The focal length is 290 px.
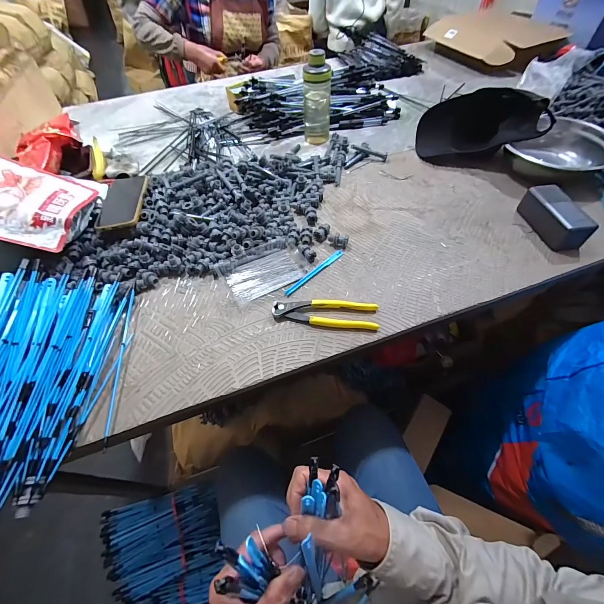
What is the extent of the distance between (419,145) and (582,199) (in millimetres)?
364

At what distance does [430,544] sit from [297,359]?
0.246m

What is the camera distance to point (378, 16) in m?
1.498

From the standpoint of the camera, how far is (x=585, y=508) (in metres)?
0.469

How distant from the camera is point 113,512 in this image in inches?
28.51

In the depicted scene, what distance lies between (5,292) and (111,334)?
0.132 m

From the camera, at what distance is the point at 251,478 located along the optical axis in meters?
0.498

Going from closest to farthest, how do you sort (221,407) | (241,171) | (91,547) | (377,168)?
(241,171), (377,168), (221,407), (91,547)

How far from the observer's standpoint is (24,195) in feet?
1.605

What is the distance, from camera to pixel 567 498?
0.482m

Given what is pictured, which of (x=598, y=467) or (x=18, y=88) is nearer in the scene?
(x=598, y=467)

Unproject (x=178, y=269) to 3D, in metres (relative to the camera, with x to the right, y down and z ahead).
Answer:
(-0.224, -0.059, 0.528)

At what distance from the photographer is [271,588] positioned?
256 mm

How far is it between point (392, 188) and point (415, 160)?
12.7 cm

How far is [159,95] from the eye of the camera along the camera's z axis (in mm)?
973

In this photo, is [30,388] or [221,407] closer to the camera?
[30,388]

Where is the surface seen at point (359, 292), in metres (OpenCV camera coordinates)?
(0.097, -0.016, 0.493)

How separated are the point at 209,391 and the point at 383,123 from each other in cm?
82.2

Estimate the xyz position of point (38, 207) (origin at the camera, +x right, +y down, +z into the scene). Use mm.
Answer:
(-445, -160, 491)

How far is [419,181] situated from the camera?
65.7cm

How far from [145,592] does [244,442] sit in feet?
1.293

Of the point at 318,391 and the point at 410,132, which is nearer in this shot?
the point at 410,132

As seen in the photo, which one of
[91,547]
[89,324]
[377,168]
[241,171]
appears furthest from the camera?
[91,547]
